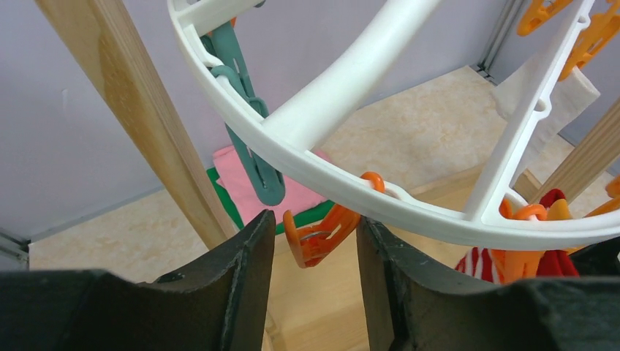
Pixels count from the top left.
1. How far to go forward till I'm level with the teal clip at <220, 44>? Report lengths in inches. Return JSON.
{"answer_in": 2.2}
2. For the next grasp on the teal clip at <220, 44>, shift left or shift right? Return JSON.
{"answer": "left"}
